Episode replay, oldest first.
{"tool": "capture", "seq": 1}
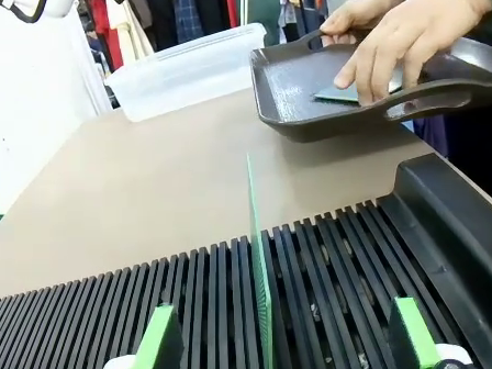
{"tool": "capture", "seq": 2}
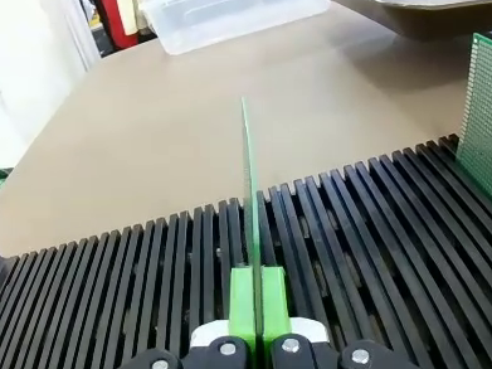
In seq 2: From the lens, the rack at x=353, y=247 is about 21 centimeters away.
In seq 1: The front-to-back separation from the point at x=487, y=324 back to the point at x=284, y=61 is 48 centimeters.
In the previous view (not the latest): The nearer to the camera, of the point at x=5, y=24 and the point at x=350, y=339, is the point at x=350, y=339.
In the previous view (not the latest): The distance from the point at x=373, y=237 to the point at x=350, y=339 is 8 centimeters.
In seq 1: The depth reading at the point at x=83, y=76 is 202 centimeters.
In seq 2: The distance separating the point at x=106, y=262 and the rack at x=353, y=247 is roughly 14 centimeters.
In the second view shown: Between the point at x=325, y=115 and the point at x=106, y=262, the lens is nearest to the point at x=106, y=262.
